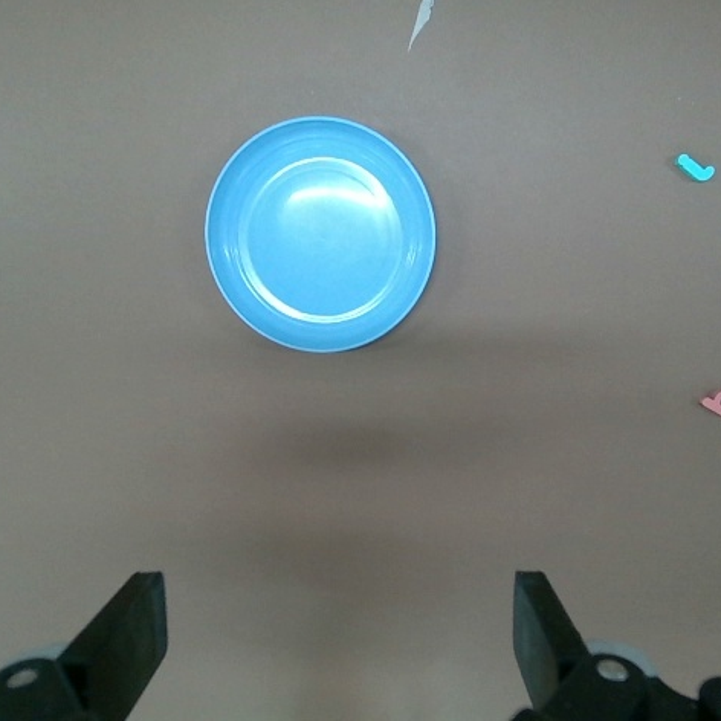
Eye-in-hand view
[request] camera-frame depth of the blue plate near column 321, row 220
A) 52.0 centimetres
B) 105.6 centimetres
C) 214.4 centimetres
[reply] A)
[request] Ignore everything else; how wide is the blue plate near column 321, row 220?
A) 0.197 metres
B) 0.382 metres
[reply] A)
